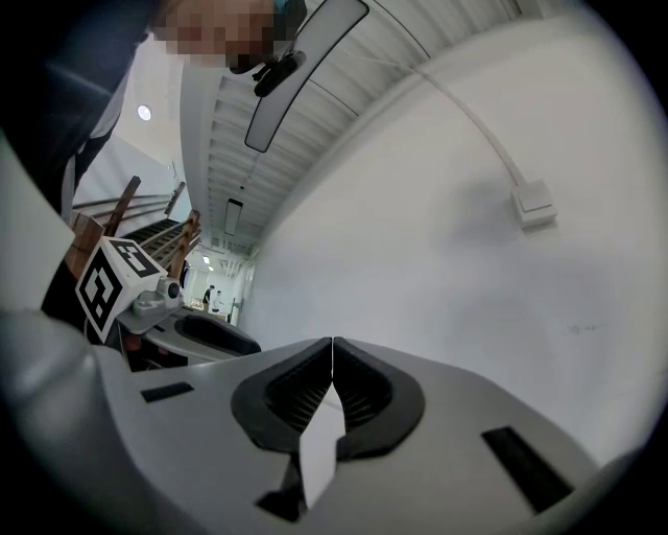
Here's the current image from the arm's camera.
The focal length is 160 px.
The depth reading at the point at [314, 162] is 58.4 inches.
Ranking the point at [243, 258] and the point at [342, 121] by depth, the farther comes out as the point at [243, 258].
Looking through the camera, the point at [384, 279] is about 19.6 inches away.
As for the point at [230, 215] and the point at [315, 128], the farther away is the point at [230, 215].
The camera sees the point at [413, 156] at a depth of 19.7 inches.
